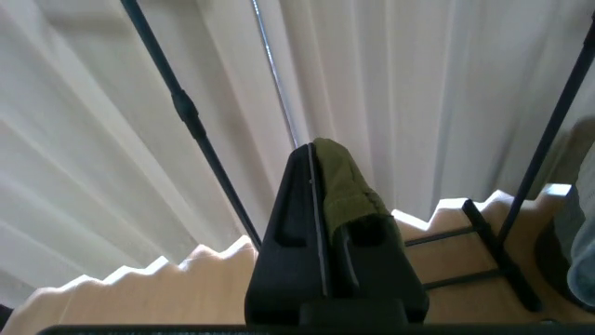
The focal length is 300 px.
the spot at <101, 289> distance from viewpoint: 130.0 cm.
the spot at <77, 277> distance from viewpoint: 128.3 cm.
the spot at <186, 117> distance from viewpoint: 52.8 cm.
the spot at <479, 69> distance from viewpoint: 76.2 cm.
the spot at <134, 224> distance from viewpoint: 105.4 cm.
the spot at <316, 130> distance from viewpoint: 84.8 cm.
